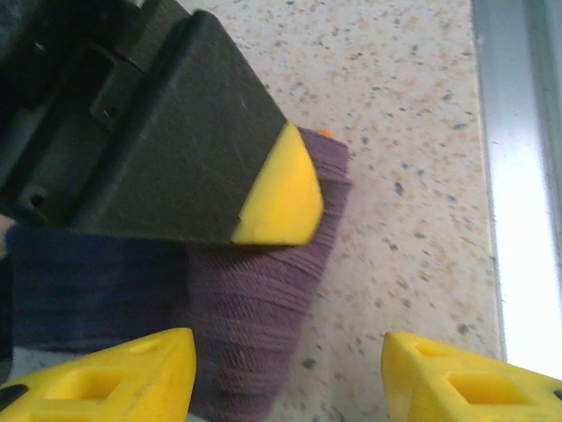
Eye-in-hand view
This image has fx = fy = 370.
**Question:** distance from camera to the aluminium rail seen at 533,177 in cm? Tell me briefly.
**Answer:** Estimated at 12.8 cm.

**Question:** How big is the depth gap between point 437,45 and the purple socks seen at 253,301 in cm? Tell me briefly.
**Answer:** Around 4.4 cm, I think.

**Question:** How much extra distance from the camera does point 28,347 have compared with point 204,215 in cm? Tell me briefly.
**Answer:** 6.3 cm more distance.

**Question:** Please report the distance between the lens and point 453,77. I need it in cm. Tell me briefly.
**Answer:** It's about 14.8 cm away.

